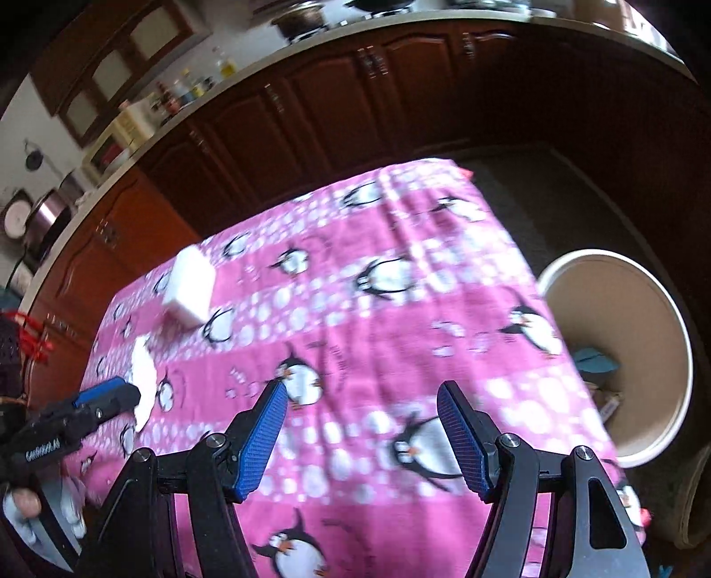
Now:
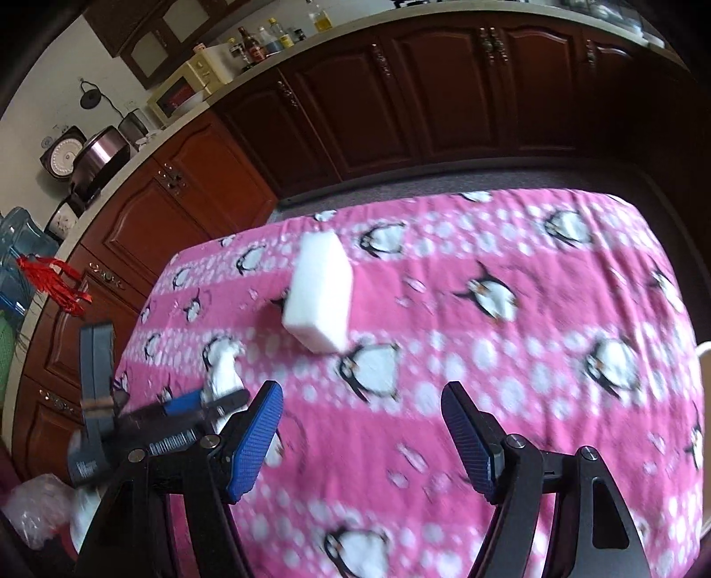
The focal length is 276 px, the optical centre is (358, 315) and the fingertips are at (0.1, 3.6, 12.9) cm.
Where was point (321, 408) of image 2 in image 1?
[193, 361]
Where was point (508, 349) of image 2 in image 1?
[298, 290]
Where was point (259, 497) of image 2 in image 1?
[162, 436]
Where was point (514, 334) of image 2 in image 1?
[303, 280]
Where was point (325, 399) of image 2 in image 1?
[195, 354]
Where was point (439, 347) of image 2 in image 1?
[255, 301]
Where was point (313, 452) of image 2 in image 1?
[188, 392]
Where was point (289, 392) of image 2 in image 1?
[177, 358]
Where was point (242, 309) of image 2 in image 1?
[156, 317]
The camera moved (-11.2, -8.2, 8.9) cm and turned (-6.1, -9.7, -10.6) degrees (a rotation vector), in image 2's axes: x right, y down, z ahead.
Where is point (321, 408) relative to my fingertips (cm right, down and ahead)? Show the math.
Same point in image 1: (193, 361)
Lens distortion: noticeable, but triangulation still works here
Without the rotation = (193, 361) rotated by (6.1, 9.7, 10.6) degrees = (249, 305)
Shift in y = 305 - 408 = -103 px
Pixels from centre = 305 - 315 = -10 px
Depth = (focal length * move down - pixels from centre * move ahead) / shift = (276 * (-8.2) - (-10) * 8.9) / (-103) = (-2263.2 - (-89)) / (-103) = -2174.2 / (-103) = 21.1 cm
Right of the camera: about -2.9 cm
Down from the camera: about 7.4 cm
Offset = (right, down, depth) - fingertips = (-2.9, 7.4, 21.1) - (0.1, 3.6, 12.9) = (-3.0, 3.8, 8.2) cm
If I closed now, would that point be between the fingertips? no
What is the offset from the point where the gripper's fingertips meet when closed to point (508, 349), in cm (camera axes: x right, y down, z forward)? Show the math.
Same point in image 1: (298, 290)
Lens distortion: too large to triangulate
Depth: about 17.3 cm
Right of the camera: about 10.6 cm
Down from the camera: about 2.4 cm
Offset = (right, down, depth) - fingertips = (10.6, 2.4, 17.3) - (0.1, 3.6, 12.9) = (10.5, -1.2, 4.4) cm
If I closed now, would that point be between the fingertips? no
